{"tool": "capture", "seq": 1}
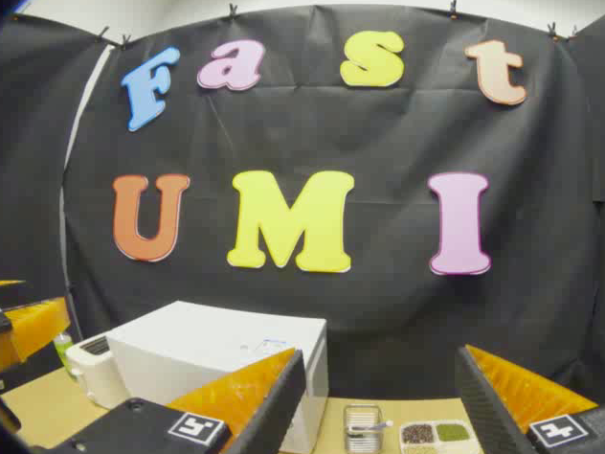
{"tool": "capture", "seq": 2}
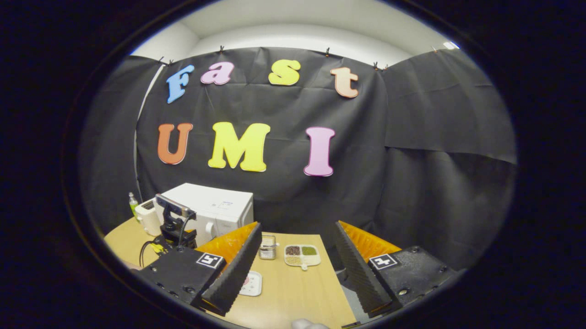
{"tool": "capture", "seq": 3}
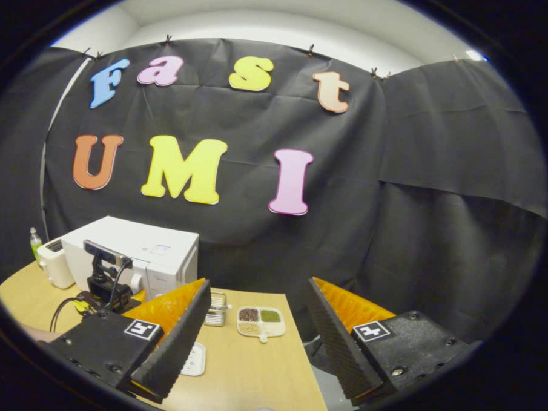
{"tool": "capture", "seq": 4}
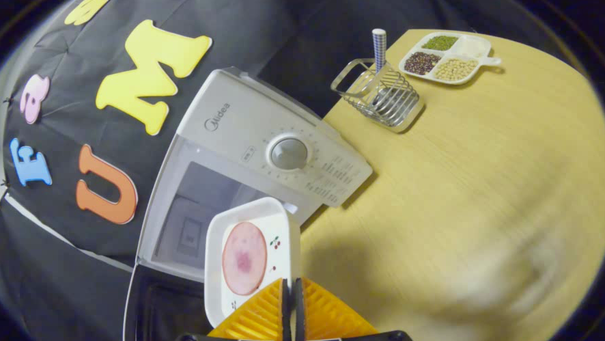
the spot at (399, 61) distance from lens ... 0.363 m.
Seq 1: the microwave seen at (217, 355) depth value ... 0.487 m.
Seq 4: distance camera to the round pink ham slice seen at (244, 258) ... 0.189 m.
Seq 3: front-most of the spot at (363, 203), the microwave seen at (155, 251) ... The microwave seen at (155, 251).
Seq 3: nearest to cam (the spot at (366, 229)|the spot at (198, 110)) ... The spot at (198, 110).
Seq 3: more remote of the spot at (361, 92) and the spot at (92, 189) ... The spot at (361, 92).
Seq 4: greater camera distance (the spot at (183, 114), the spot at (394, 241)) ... The spot at (183, 114).
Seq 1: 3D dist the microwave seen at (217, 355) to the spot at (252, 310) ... 0.366 m.
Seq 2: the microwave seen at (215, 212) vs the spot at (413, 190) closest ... The microwave seen at (215, 212).
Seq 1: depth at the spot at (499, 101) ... 0.712 m.
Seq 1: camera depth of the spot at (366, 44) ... 0.827 m.
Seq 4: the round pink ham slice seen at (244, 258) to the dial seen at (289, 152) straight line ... 0.129 m.
